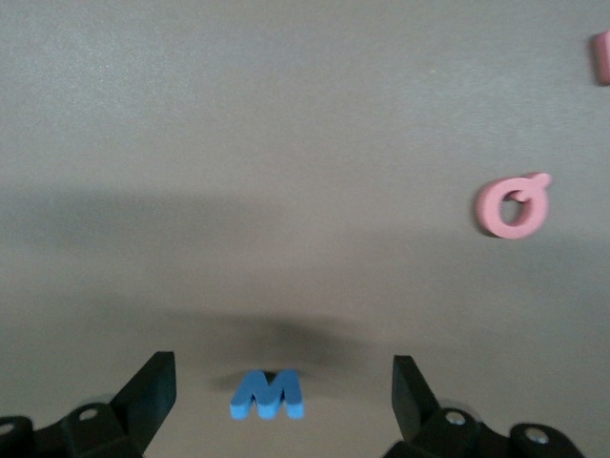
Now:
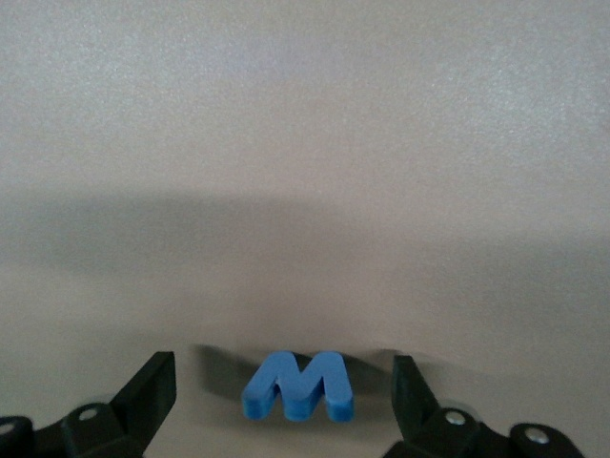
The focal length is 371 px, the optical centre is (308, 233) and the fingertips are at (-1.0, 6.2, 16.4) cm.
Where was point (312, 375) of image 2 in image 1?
[276, 387]
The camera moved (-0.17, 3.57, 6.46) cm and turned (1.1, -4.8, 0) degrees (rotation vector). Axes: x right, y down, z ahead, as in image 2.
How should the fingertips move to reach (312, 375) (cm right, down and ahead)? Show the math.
In image 1: (276, 387)
Lens distortion: small
Without the rotation = (276, 387) rotated by (-1.1, 4.8, 0) degrees = (307, 395)
Shift in y = 395 − 375 = 20 px
Pixels from centre = 395 − 233 = 162 px
Depth = (focal length × move down − pixels from centre × move ahead) / shift = (371 × 3.57 − 162 × 6.46) / 20 = (1324.47 − 1046.52) / 20 = 277.95 / 20 = 13.9 cm
Right of the camera = (x − centre x) × depth / focal length = (312 − 308) × 13.9 / 371 = 0.1 cm
Down from the camera = (y − centre y) × depth / focal length = (375 − 233) × 13.9 / 371 = 5.3 cm
From the fingertips = (right, down, depth) − fingertips = (0.1, 5.3, 13.9) − (-1.0, 6.2, 16.4) = (1.1, -0.9, -2.5) cm
Between the fingers? maybe
